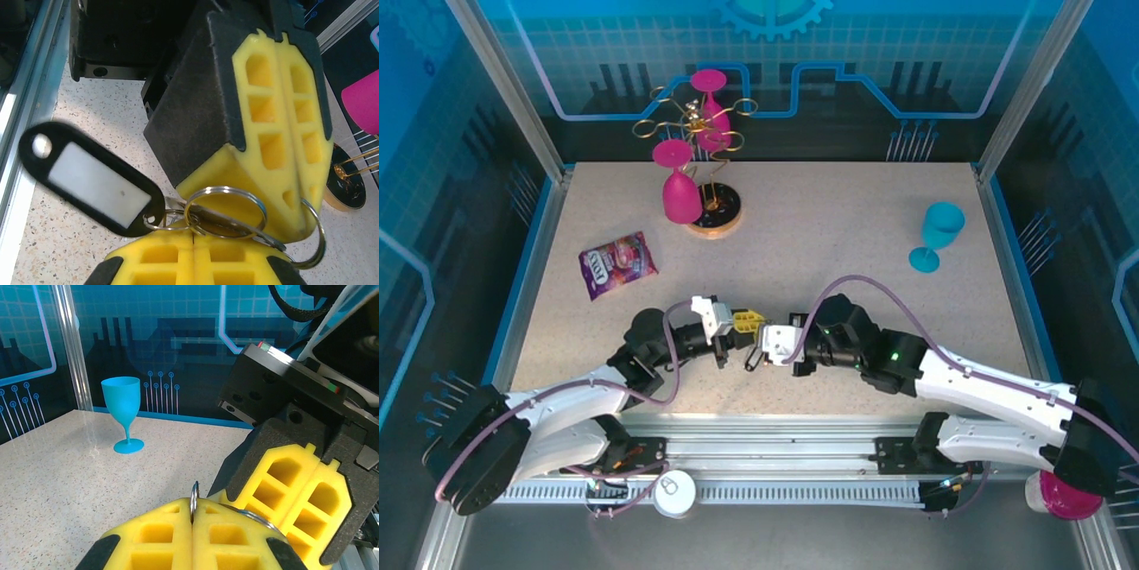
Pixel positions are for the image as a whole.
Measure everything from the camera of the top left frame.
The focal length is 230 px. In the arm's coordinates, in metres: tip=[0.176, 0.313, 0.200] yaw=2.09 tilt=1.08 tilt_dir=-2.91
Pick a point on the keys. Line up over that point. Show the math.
Keys: at (236, 227)
Going straight down, the gripper lands at: (194, 231)
Offset right in the image ≈ 0.000 m
Offset up in the image ≈ -0.004 m
Image right, in the arm's axes = (cos(yaw), sin(yaw)) = (cos(2.09), sin(2.09)) = (-0.496, 0.868)
Image up, in the arm's axes = (-sin(yaw), cos(yaw)) = (-0.868, -0.496)
Move = offset right × image right + offset up × image up = 0.000 × (-0.496, 0.868) + (-0.004) × (-0.868, -0.496) = (0.003, 0.002) m
Goal = tip + move = (0.176, 0.313) + (0.003, 0.002) = (0.179, 0.315) m
Distance to move = √(0.003² + 0.002²) = 0.004 m
Lined up before moving (within 0.02 m)? 0.004 < 0.02, so yes
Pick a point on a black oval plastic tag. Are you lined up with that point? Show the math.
Black oval plastic tag: at (92, 178)
Going straight down, the gripper lands at: (194, 231)
Offset right in the image ≈ -0.042 m
Offset up in the image ≈ 0.013 m
Image right, in the arm's axes = (cos(yaw), sin(yaw)) = (cos(2.09), sin(2.09)) = (-0.496, 0.868)
Image up, in the arm's axes = (-sin(yaw), cos(yaw)) = (-0.868, -0.496)
Move = offset right × image right + offset up × image up = -0.042 × (-0.496, 0.868) + 0.013 × (-0.868, -0.496) = (0.010, -0.043) m
Goal = tip + move = (0.176, 0.313) + (0.010, -0.043) = (0.186, 0.270) m
Distance to move = √(0.010² + (-0.043)²) = 0.044 m
Lined up (within 0.02 m)? 0.044 ≥ 0.02, so no
